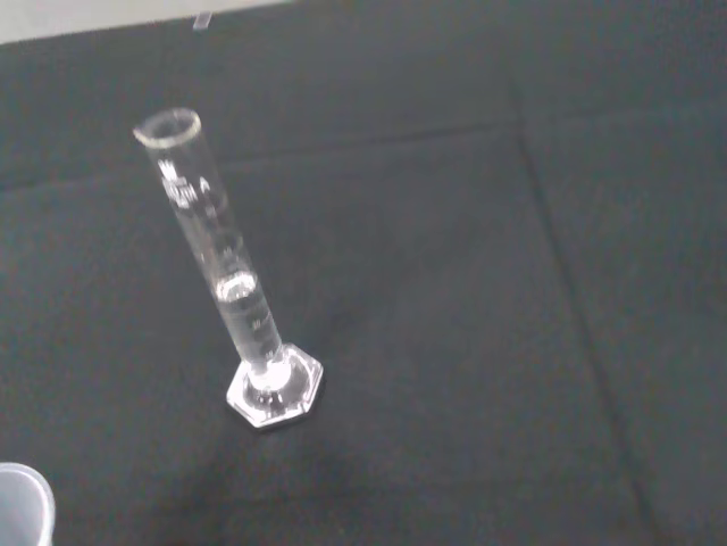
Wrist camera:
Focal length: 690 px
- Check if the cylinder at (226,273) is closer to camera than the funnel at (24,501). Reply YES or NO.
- NO
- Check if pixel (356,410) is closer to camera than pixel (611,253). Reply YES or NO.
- YES
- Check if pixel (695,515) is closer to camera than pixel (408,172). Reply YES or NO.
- YES
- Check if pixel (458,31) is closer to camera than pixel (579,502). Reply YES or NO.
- NO
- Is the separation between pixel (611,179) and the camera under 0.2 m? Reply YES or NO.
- NO
